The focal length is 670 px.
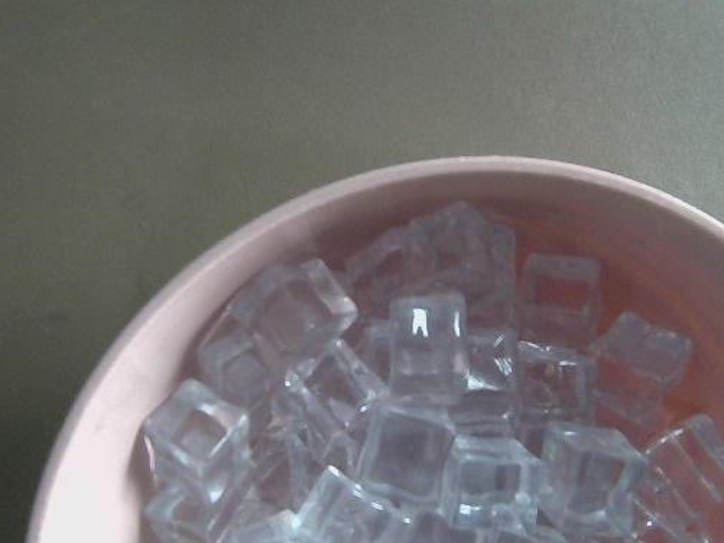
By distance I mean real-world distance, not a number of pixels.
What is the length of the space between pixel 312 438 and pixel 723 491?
12.4 centimetres

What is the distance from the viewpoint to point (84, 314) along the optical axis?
0.24 m

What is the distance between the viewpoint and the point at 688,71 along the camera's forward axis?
250 mm

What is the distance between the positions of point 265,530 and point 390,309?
71 millimetres

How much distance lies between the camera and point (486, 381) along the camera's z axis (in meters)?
0.19

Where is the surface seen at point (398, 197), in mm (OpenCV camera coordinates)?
(9, -18, 158)

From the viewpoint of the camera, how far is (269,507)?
193 mm

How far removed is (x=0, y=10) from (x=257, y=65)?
9.1 cm

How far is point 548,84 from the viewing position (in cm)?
24.8

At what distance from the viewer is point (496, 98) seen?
24.7 cm

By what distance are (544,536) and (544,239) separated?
0.273 ft

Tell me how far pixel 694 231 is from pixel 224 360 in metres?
0.12

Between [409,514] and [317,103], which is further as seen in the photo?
[317,103]

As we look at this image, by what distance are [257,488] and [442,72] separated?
15.8 cm

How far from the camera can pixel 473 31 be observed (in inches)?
9.69

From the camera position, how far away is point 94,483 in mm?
162

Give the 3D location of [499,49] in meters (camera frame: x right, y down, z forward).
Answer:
(0.051, -0.082, 0.247)

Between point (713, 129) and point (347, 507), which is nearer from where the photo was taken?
point (347, 507)

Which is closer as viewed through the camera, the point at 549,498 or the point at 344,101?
the point at 549,498

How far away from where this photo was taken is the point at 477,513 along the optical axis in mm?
183

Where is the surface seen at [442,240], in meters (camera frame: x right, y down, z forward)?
(0.022, -0.008, 0.181)
